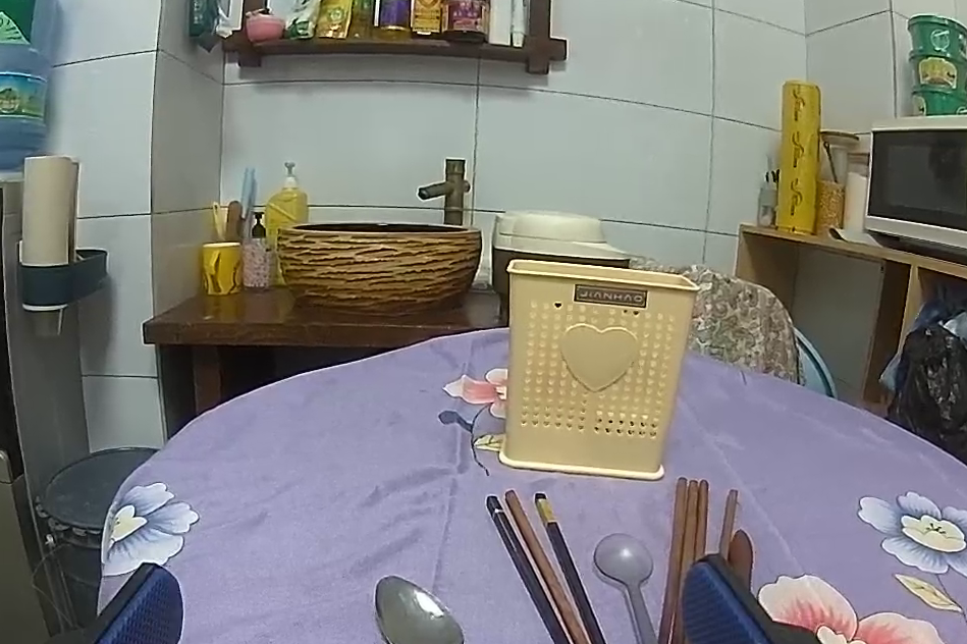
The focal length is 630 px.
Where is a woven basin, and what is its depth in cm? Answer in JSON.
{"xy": [347, 264], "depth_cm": 100.3}
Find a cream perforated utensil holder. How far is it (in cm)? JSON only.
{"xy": [596, 338], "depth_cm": 44.1}
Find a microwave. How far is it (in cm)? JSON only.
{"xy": [948, 177], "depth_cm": 77.7}
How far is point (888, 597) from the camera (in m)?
0.299
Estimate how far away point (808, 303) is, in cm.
139.2
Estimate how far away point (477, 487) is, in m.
0.446
